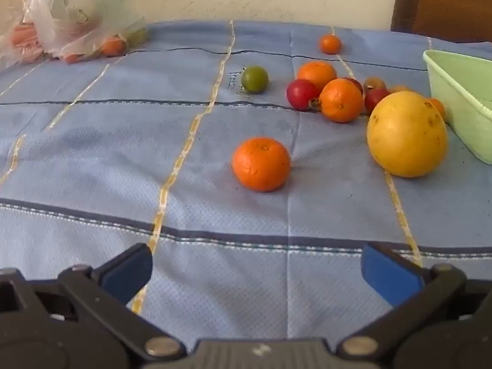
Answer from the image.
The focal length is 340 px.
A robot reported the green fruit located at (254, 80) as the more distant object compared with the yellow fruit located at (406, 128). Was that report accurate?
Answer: yes
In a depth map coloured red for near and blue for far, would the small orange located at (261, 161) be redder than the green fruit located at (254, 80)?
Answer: yes
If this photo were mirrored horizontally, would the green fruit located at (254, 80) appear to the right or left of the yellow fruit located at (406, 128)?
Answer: right
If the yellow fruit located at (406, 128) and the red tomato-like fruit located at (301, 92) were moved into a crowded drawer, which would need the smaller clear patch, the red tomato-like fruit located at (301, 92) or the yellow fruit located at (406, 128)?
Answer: the red tomato-like fruit
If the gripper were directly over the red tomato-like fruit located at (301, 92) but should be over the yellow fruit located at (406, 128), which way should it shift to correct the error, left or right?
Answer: right
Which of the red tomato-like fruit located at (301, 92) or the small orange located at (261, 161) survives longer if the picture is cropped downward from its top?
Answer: the small orange
